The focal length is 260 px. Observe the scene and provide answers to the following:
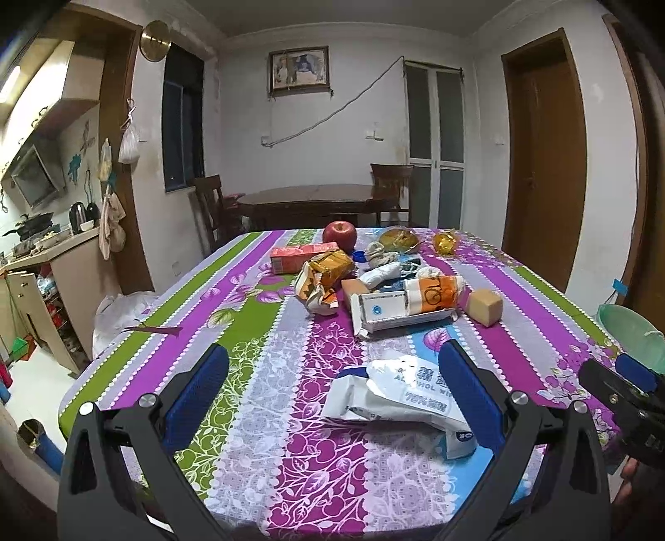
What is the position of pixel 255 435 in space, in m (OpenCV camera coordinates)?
(-0.064, 0.128, 0.169)

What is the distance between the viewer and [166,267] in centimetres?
149.0

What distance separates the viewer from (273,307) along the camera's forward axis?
1.191ft

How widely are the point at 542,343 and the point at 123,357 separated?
54.3cm

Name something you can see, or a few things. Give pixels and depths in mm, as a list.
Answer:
- floral tabletop (291, 437): 169 mm

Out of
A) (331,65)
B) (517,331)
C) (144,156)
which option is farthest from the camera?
(331,65)

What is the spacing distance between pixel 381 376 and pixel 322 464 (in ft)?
0.264

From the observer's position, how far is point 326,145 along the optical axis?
7.234 ft

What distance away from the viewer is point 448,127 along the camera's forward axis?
2.120 m

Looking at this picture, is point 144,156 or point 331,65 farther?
point 331,65

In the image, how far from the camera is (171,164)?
5.096ft

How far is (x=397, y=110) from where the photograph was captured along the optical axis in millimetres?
2044

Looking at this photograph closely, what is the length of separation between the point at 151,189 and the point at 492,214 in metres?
2.856

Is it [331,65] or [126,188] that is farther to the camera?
[331,65]

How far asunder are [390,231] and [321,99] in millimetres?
2133

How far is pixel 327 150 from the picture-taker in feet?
7.298

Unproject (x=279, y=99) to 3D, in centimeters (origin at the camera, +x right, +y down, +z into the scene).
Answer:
(-53.5, -170.2, 200.1)

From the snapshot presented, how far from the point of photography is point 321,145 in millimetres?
2209
